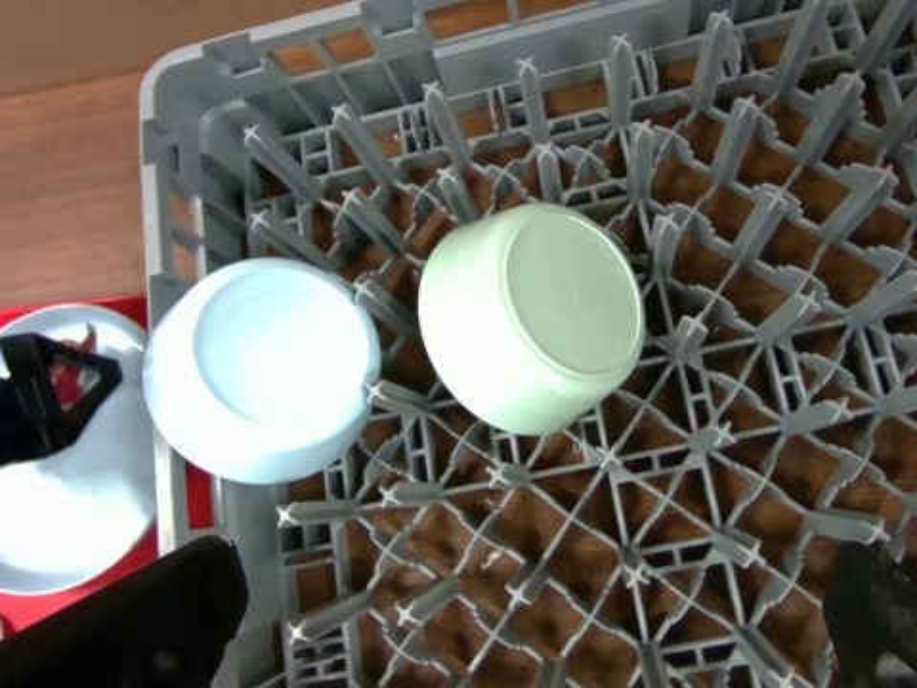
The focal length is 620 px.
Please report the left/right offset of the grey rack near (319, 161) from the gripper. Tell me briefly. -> Should be 14.5 cm to the left.
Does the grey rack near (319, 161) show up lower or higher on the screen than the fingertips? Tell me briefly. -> In the frame, the grey rack near (319, 161) appears higher than the fingertips.
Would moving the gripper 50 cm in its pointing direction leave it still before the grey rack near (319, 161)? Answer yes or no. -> No.
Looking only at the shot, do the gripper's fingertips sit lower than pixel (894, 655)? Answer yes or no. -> No.
